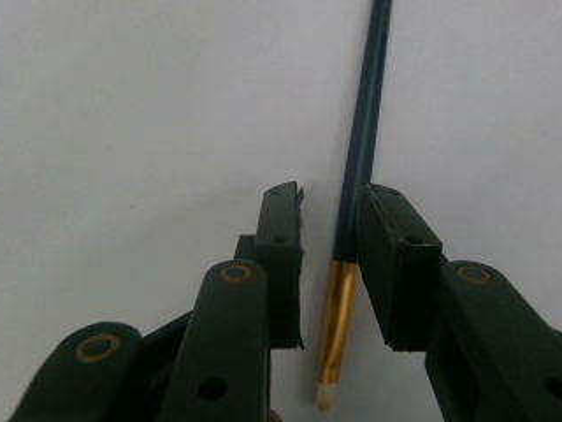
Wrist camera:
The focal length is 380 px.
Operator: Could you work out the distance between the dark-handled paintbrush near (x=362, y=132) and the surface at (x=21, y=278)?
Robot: About 11.4cm, straight-line.
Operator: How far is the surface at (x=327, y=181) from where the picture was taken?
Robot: I'd say 12.0cm.
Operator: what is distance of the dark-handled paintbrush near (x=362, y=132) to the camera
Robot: Its depth is about 11.6cm.
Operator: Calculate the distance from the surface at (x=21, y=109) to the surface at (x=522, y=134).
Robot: Approximately 16.1cm.
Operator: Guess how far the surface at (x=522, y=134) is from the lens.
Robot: About 12.0cm.
